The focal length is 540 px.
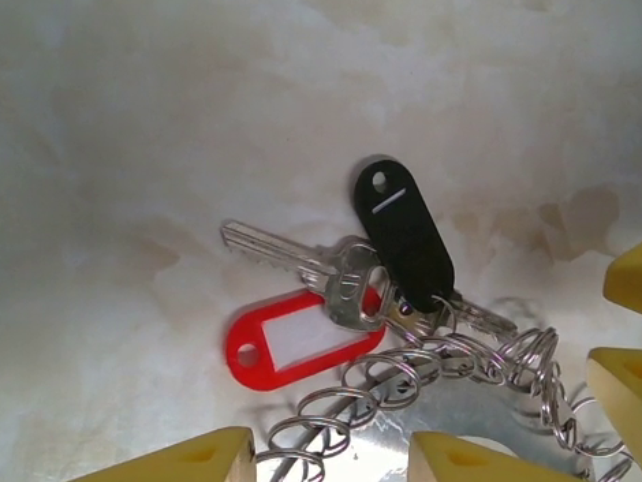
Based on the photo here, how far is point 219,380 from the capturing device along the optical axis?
0.14 meters

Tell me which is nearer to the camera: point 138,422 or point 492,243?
point 138,422

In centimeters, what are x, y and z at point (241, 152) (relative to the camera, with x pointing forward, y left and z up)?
(14.3, 2.1, 2.3)

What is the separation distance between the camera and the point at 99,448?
133mm

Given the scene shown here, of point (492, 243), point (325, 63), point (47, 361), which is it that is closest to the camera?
point (47, 361)

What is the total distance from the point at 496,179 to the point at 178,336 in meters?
0.11

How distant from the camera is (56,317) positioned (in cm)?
12.8

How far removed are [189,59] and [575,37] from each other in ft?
0.44

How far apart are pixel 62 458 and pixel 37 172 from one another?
0.07m

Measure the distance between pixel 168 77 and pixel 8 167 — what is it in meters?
0.04

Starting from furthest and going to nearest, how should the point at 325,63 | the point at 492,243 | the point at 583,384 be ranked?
the point at 583,384 → the point at 492,243 → the point at 325,63

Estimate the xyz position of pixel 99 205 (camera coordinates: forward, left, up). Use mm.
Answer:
(130, 53, 8)

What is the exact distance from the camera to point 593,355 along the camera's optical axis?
13.8 centimetres

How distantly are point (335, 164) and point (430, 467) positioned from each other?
0.10m

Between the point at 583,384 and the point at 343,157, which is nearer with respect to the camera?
the point at 343,157

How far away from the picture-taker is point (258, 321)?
146mm

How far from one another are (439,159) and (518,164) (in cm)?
3.2

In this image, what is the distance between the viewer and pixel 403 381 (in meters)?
0.17

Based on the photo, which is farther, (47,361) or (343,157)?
(343,157)

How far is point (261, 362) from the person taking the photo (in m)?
0.15

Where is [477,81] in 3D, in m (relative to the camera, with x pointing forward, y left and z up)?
(0.171, -0.050, 0.050)

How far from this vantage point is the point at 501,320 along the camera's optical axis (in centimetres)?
18.1

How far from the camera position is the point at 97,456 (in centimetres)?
13.3
